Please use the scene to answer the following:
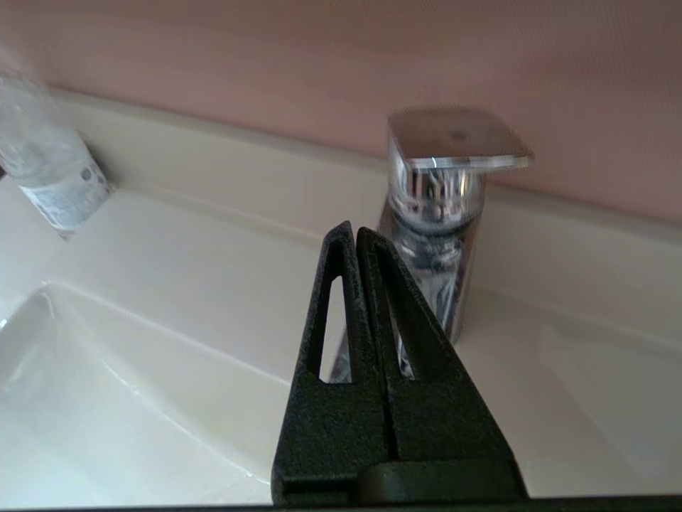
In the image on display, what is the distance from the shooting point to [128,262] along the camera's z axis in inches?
13.32

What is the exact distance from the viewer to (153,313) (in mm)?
307

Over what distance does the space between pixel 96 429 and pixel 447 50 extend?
14.91 inches

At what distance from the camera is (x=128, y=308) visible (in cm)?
31.2

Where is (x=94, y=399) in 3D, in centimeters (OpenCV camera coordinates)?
(-20.8, 12.1, 37.6)

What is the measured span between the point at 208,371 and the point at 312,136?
0.542ft

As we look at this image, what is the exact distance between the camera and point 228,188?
32.4cm

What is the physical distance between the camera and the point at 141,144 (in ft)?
1.091

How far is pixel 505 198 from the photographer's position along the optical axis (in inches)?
9.00

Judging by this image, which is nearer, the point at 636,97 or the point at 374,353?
the point at 374,353

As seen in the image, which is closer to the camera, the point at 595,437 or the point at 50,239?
the point at 595,437

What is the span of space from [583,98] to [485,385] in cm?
14.8

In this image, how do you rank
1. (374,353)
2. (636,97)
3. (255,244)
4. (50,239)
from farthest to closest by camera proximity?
(50,239) → (255,244) → (636,97) → (374,353)

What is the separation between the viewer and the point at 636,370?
24.2 centimetres

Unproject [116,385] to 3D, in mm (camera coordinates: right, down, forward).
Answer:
(-188, 108, 374)

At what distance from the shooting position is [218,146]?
0.291m

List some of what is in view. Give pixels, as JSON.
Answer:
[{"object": "chrome faucet", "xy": [437, 205]}]

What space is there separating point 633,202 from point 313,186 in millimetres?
164
